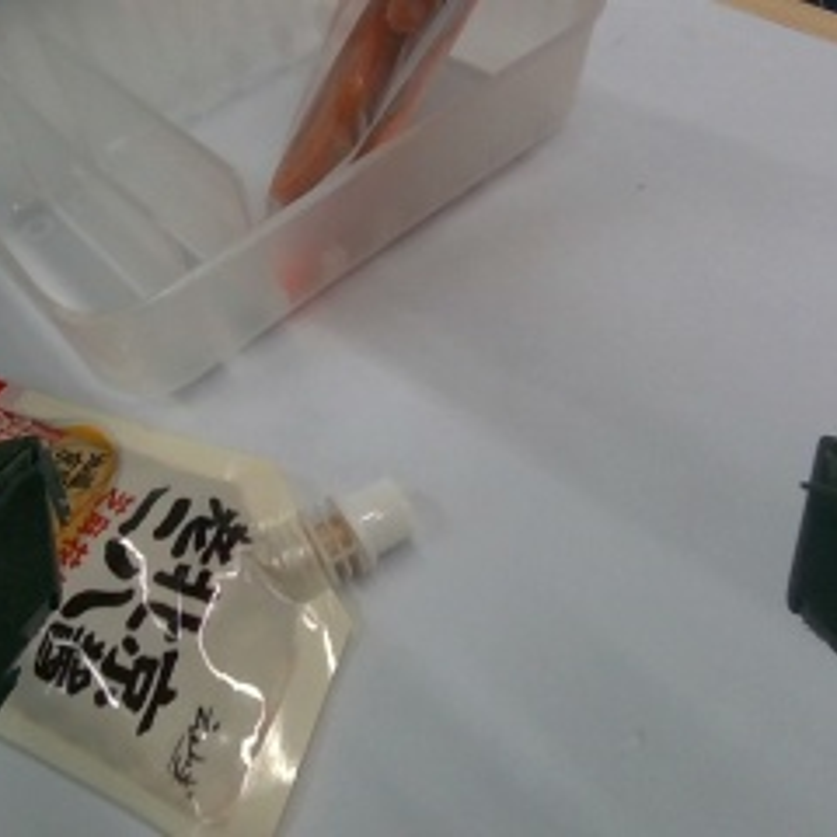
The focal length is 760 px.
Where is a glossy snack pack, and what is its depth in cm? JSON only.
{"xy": [183, 653], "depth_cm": 17.8}
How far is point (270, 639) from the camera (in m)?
0.184
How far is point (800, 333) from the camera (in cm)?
23.5
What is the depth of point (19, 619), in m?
0.078
